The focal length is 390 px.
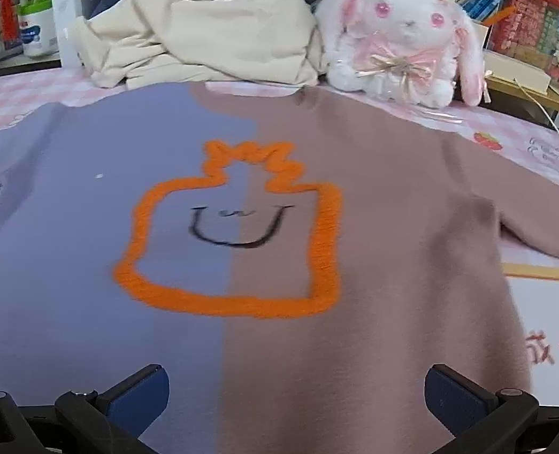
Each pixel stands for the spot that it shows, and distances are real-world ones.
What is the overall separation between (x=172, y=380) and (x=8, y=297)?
0.126 metres

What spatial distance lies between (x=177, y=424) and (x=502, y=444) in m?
0.147

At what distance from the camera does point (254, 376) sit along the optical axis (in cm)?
18.6

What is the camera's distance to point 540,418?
0.069 m

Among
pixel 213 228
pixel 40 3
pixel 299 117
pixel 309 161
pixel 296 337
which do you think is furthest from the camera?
pixel 40 3

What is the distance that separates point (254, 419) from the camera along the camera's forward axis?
0.555ft

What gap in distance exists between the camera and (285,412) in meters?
0.173

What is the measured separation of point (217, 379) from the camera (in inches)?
7.20

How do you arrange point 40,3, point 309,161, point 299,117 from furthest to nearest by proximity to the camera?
point 40,3
point 299,117
point 309,161

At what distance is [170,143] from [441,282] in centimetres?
24.0

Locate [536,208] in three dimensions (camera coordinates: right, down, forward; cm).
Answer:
(24.1, -2.4, 32.3)

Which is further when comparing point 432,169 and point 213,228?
point 432,169

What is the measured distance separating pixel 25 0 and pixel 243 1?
1.538 feet

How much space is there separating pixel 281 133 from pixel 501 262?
217mm

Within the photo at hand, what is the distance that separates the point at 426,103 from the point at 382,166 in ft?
0.574

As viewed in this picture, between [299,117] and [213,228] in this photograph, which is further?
[299,117]

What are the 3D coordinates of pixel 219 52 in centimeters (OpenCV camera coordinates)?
(-7.3, -21.3, 45.0)

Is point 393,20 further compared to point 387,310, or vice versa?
point 393,20

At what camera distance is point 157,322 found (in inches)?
8.02

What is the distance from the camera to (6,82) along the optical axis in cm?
48.4

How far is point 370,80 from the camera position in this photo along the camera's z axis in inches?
17.31

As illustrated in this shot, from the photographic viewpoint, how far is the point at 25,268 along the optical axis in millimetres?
224

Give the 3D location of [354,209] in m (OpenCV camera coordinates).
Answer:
(0.054, -0.013, 0.283)
